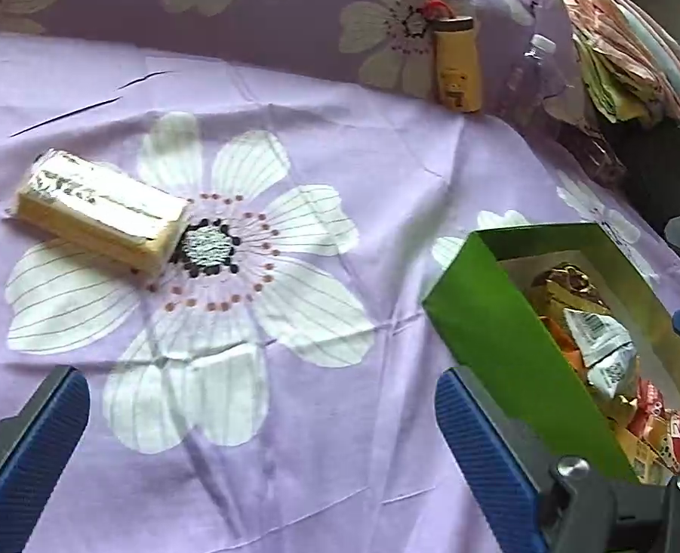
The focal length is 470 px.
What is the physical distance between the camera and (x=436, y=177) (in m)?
0.438

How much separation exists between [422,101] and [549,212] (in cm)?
22.2

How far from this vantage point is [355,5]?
1.761ft

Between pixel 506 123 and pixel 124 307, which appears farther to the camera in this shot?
pixel 506 123

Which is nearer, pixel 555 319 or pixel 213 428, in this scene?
pixel 213 428

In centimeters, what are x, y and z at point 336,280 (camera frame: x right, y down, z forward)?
(-0.2, 0.3, 31.0)

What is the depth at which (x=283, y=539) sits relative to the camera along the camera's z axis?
0.186m

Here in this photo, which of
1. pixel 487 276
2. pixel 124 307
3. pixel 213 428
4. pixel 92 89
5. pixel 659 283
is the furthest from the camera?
pixel 659 283

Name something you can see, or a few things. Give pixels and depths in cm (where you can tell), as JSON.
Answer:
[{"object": "yellow wrapped snack pack", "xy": [105, 210], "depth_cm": 24.4}, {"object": "clear bottle", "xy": [538, 69]}, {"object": "green box", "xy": [475, 279], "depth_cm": 28.4}]

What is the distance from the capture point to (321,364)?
0.261 m

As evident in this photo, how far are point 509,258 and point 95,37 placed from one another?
1.514 feet

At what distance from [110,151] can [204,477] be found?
0.234 meters

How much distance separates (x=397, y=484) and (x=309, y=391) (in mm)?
70

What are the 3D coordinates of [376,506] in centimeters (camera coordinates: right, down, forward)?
(2.2, 11.6, 21.4)

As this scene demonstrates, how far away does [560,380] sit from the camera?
9.19 inches

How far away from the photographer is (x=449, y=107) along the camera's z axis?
2.089 ft

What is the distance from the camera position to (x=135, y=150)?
307 millimetres

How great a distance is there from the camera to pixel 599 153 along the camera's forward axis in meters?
0.724
